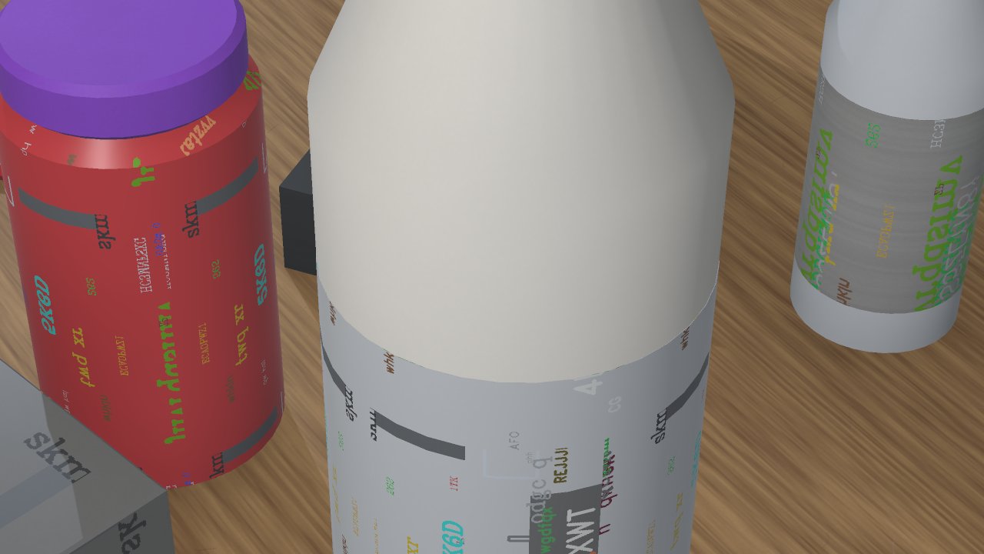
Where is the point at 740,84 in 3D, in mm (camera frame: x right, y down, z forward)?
(85, -66, 698)

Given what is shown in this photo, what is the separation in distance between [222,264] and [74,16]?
69 millimetres

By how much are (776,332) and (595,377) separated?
248mm

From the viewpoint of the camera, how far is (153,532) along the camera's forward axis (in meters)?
0.450

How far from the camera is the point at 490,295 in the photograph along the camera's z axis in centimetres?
34.4

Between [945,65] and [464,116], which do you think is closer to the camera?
[464,116]

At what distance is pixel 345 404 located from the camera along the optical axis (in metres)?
0.383

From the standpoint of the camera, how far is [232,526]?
1.753ft

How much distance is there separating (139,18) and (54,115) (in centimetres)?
3.4

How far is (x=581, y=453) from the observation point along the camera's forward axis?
369 mm

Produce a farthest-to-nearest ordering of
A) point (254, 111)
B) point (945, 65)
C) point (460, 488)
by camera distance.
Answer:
1. point (945, 65)
2. point (254, 111)
3. point (460, 488)

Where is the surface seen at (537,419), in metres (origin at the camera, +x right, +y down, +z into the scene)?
(0.008, 0.025, 0.361)

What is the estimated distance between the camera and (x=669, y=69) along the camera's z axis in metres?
0.337

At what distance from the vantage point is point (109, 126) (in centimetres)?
46.6

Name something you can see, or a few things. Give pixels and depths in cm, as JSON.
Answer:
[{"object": "jar", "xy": [144, 225], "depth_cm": 48.2}]

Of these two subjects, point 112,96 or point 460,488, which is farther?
point 112,96

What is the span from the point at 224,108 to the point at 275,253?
144 mm

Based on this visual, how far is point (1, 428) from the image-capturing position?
460mm
